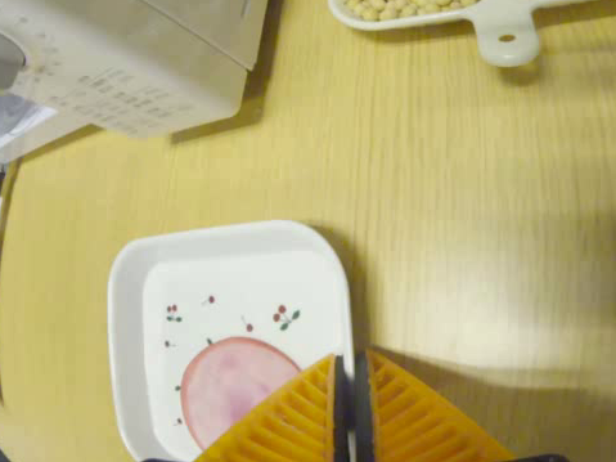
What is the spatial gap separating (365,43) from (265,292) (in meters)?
0.139

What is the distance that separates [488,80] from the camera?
0.142 meters

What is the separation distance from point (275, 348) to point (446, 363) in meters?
0.072

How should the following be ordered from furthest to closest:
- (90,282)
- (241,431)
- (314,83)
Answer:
(90,282), (314,83), (241,431)

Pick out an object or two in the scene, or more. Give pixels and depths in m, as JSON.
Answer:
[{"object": "round wooden worktop", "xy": [603, 176], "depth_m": 0.114}, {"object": "square white plate", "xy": [230, 292], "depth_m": 0.187}]

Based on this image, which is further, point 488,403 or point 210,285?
point 210,285

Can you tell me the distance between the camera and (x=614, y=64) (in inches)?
4.45

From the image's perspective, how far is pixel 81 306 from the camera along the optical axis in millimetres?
268

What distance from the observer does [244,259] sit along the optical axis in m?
0.186

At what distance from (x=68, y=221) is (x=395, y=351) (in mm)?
282

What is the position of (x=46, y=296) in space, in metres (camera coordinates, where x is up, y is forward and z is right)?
(-0.070, 0.306, -0.231)

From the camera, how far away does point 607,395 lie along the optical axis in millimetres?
101

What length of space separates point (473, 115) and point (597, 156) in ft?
0.169

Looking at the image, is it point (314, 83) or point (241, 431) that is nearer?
point (241, 431)

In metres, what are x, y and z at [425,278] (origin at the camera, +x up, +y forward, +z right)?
(-0.020, 0.145, 0.042)

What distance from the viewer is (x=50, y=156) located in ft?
1.144

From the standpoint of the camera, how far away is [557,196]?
0.404 feet

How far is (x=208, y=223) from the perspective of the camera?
207 millimetres
